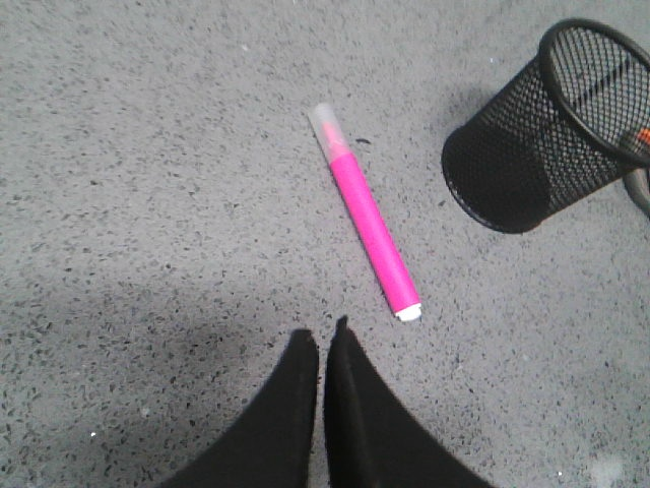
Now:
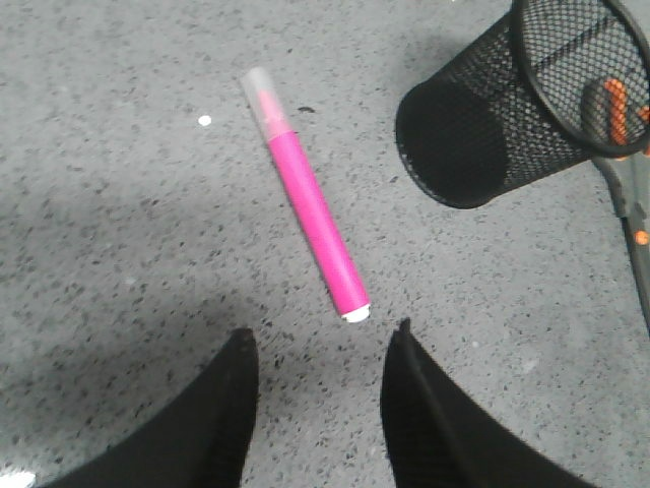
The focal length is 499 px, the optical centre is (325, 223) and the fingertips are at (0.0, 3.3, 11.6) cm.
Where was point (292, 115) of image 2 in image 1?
[350, 144]
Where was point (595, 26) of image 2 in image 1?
[619, 68]
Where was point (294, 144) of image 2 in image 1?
[352, 164]
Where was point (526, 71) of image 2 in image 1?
[558, 97]
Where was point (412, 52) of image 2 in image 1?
[456, 100]
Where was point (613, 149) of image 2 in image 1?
[645, 161]
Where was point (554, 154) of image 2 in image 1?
[591, 175]
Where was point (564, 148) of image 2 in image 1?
[600, 168]
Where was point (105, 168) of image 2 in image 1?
[197, 175]
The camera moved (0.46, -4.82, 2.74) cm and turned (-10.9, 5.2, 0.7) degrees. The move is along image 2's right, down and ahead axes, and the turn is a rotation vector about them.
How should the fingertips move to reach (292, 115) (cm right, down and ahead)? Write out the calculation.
Match in image 1: (350, 144)
Lens distortion: small
Without the rotation = (350, 144) rotated by (10.9, -5.2, -0.7) degrees = (303, 42)
Disparity in y = 42 - 115 = -73 px
Pixels from centre = 42 - 223 = -181 px
Depth = (focal length * move down - pixels from centre * move ahead) / disparity = (499 * (-4.82) - (-181) * 2.74) / (-73) = (-2405.18 - (-495.94)) / (-73) = -1909.24 / (-73) = 26.2 cm
Right of the camera = (x - centre x) * depth / focal length = (292 - 325) * 26.2 / 499 = -1.7 cm
Down from the camera = (y - centre y) * depth / focal length = (115 - 223) * 26.2 / 499 = -5.7 cm
From the fingertips = (right, down, depth) - fingertips = (-1.7, -5.7, 26.2) - (0.0, 3.3, 11.6) = (-1.7, -9.0, 14.6) cm
Between the fingers? no
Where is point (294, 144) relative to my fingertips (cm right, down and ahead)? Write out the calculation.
Match in image 1: (352, 164)
Lens distortion: small
Without the rotation = (352, 164) rotated by (10.9, -5.2, -0.7) degrees = (305, 64)
Disparity in y = 64 - 144 = -80 px
Pixels from centre = 64 - 223 = -159 px
Depth = (focal length * move down - pixels from centre * move ahead) / disparity = (499 * (-4.82) - (-159) * 2.74) / (-80) = (-2405.18 - (-435.66)) / (-80) = -1969.52 / (-80) = 24.6 cm
Right of the camera = (x - centre x) * depth / focal length = (294 - 325) * 24.6 / 499 = -1.5 cm
Down from the camera = (y - centre y) * depth / focal length = (144 - 223) * 24.6 / 499 = -3.9 cm
From the fingertips = (right, down, depth) - fingertips = (-1.5, -3.9, 24.6) - (0.0, 3.3, 11.6) = (-1.5, -7.2, 13.0) cm
Between the fingers? no
